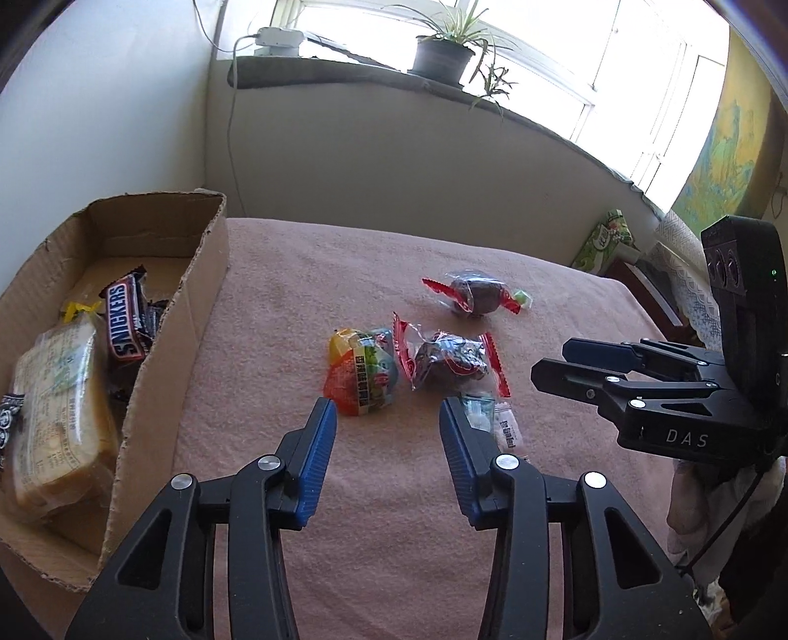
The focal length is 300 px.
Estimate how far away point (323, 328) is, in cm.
20.8
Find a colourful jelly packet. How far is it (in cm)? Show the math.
Location: (362, 376)
Endpoints: (328, 371), (398, 371)
Apparent size = 398 - 328 = 70 px
Physical size ~ 4.1 cm
Depth = focal length * physical size / apparent size = 300 * 4.1 / 70 = 17.6 cm
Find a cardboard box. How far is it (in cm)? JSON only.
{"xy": [176, 234], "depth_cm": 20.4}
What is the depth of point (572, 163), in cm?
65.3
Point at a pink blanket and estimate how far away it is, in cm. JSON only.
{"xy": [389, 560], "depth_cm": 11.4}
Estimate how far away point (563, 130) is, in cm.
123.7
